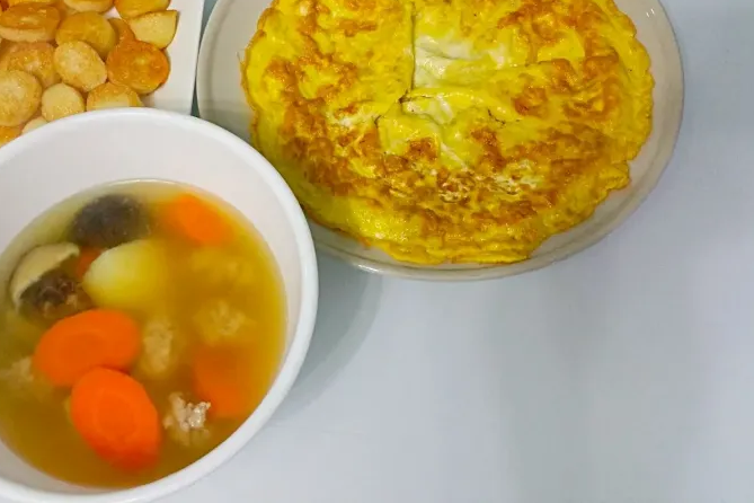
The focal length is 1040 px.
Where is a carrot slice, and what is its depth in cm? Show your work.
Location: (87, 345)
Endpoints: (32, 363), (138, 329)
Size in pixels = sqrt((138 - 32)^2 + (363 - 329)^2) = 111 px
Physical size: about 4.6 cm
Depth = focal length * physical size / size in pixels = 1040 * 4.6 / 111 = 43.1 cm
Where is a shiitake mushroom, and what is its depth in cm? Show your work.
Location: (109, 222)
Endpoints: (70, 230), (148, 213)
Size in pixels = sqrt((148 - 70)^2 + (230 - 213)^2) = 80 px
Physical size: about 3.6 cm
Depth = focal length * physical size / size in pixels = 1040 * 3.6 / 80 = 46.8 cm
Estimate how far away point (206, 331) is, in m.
0.445
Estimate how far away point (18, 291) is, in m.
0.451
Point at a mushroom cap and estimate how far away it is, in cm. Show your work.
Location: (38, 266)
Endpoints: (9, 290), (71, 243)
Size in pixels = sqrt((71 - 9)^2 + (290 - 243)^2) = 78 px
Physical size: about 3.4 cm
Depth = focal length * physical size / size in pixels = 1040 * 3.4 / 78 = 45.3 cm
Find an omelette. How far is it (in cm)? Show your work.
Location: (448, 91)
Endpoints: (241, 71), (650, 108)
Size in pixels = sqrt((650 - 241)^2 + (108 - 71)^2) = 411 px
Physical size: about 20.9 cm
Depth = focal length * physical size / size in pixels = 1040 * 20.9 / 411 = 52.9 cm
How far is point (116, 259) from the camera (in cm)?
45.7
